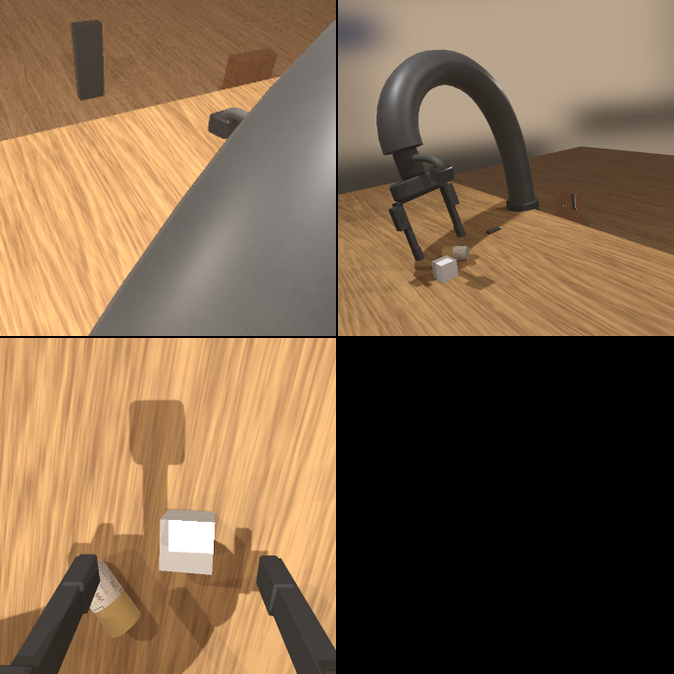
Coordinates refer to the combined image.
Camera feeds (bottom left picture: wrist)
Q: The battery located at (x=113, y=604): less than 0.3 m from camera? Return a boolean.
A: True
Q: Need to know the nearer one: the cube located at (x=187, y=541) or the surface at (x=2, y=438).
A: The cube located at (x=187, y=541).
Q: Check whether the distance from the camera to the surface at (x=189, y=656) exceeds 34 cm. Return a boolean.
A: False
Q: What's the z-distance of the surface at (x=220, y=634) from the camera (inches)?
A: 8.1 in.
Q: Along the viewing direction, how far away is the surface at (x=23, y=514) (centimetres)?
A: 21.4 cm.
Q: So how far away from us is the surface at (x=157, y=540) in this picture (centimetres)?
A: 20.1 cm.
